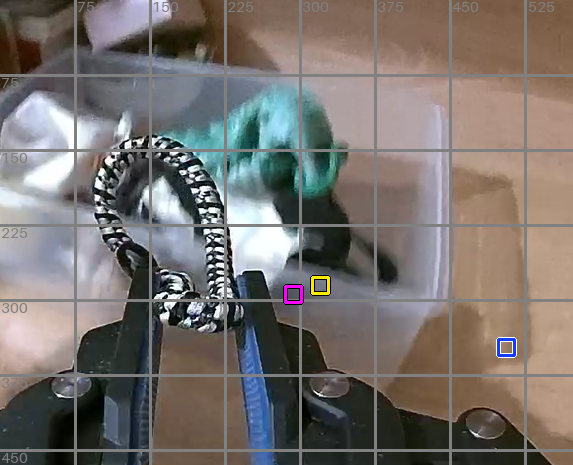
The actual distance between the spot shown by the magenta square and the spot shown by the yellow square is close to 0.5 inches.
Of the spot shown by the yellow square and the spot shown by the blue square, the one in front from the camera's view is the spot shown by the yellow square.
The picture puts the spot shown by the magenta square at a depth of 7.2 inches.
